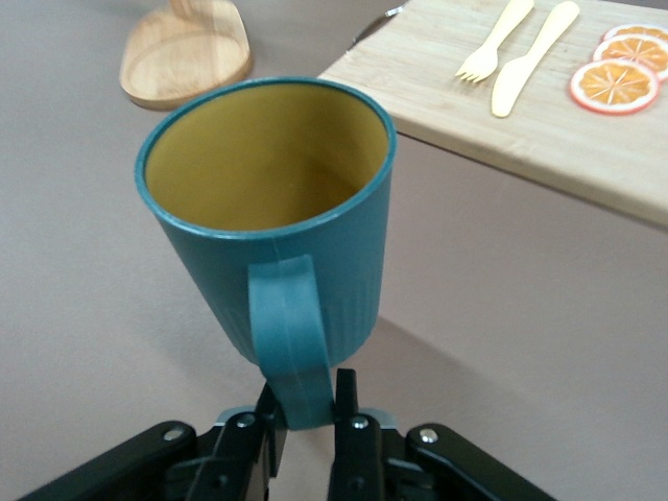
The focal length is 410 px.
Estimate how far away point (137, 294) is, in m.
0.267
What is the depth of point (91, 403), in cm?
22.8
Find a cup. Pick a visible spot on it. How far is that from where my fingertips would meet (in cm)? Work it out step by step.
Where the fingertips would meet: pixel (311, 408), depth ~ 16.4 cm
Cup: pixel (263, 177), depth ~ 17.0 cm
Forward = object depth - fingertip depth = 17.0 - 16.4 = 0.6 cm
Right of the fingertips ~ -2.1 cm
Down from the fingertips ~ -9.5 cm
Distance = sqrt(forward**2 + right**2 + down**2) = sqrt(0.6**2 + (-2.1)**2 + (-9.5)**2) = 9.7 cm
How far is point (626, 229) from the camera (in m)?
0.251
